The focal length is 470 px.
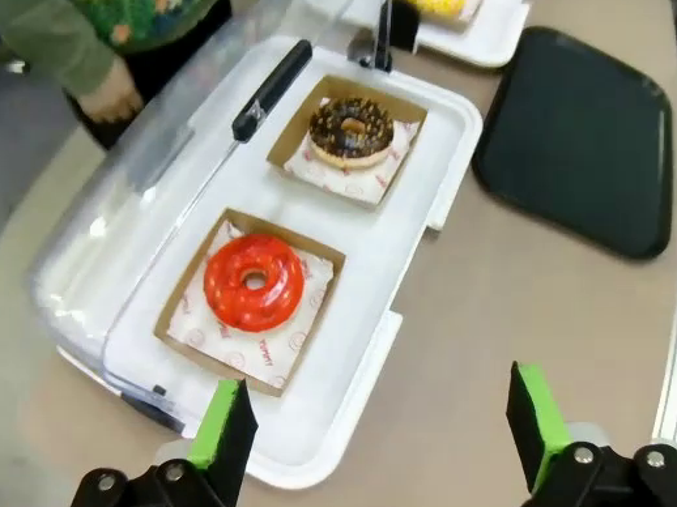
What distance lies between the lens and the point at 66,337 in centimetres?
26.2

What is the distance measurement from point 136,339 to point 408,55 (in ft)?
1.59

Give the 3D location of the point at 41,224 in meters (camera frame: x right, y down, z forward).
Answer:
(-1.049, -0.097, 1.444)

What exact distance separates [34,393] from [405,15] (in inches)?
24.50

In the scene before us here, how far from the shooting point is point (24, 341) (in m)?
1.25

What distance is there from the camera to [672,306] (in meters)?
0.45

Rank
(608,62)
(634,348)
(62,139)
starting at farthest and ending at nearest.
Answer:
(62,139) > (608,62) > (634,348)

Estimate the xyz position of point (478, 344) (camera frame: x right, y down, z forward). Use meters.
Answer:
(0.133, 0.087, 0.432)

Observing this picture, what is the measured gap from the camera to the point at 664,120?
56.2 cm

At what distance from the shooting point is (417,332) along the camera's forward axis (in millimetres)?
437

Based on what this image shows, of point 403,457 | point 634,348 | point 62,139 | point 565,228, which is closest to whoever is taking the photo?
point 403,457

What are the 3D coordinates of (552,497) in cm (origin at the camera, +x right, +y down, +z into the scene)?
(4.4, 5.1, 8.3)

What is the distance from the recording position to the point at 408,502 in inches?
14.56

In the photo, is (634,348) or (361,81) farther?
(361,81)

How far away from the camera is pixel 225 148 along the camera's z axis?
300mm

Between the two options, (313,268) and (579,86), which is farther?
(579,86)

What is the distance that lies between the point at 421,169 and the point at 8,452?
1.42m

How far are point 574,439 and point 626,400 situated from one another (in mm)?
392

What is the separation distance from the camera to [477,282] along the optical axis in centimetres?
45.9

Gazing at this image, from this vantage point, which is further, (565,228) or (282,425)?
(565,228)

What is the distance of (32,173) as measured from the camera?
1.54 m

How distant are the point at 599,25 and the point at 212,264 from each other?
71.9cm

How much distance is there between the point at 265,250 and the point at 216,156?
145 millimetres
